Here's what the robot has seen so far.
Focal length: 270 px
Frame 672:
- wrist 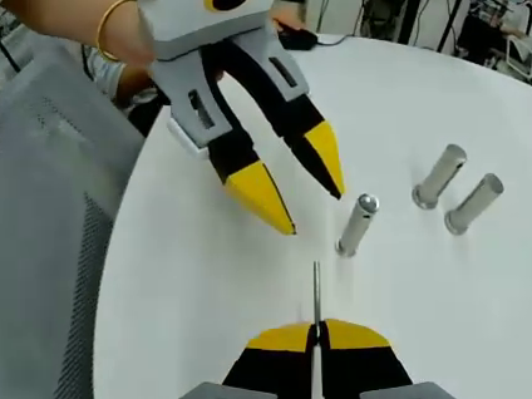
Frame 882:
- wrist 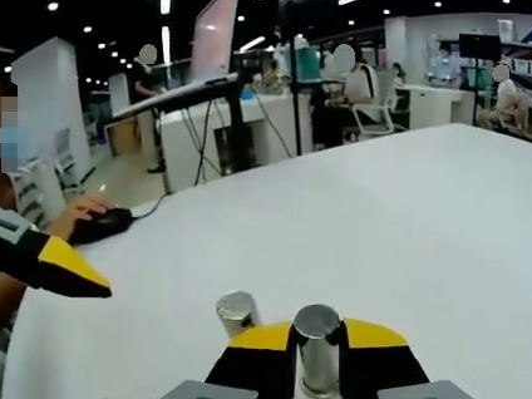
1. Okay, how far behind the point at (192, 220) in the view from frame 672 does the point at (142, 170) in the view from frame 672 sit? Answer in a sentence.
The offset in depth of the point at (142, 170) in the view from frame 672 relative to the point at (192, 220) in the view from frame 672 is 0.034 metres.
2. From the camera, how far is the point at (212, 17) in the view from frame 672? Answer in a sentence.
The point at (212, 17) in the view from frame 672 lies at roughly 0.116 metres from the camera.
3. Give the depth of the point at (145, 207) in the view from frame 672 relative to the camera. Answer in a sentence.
From where the picture was taken, the point at (145, 207) in the view from frame 672 is about 0.222 metres away.
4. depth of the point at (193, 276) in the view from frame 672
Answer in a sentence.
From where the picture was taken, the point at (193, 276) in the view from frame 672 is about 0.187 metres away.
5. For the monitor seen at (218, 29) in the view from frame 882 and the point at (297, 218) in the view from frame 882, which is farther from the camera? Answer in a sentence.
Of the monitor seen at (218, 29) in the view from frame 882 and the point at (297, 218) in the view from frame 882, the more remote from the camera is the monitor seen at (218, 29) in the view from frame 882.
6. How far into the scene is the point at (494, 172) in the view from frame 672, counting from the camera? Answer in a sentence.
The depth of the point at (494, 172) in the view from frame 672 is 0.223 metres.
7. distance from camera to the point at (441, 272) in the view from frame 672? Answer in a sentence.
The point at (441, 272) in the view from frame 672 appears at a camera distance of 0.172 metres.
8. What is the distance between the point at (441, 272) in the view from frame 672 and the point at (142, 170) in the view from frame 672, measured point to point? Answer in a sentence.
Measured point to point, the point at (441, 272) in the view from frame 672 and the point at (142, 170) in the view from frame 672 are 0.286 metres apart.
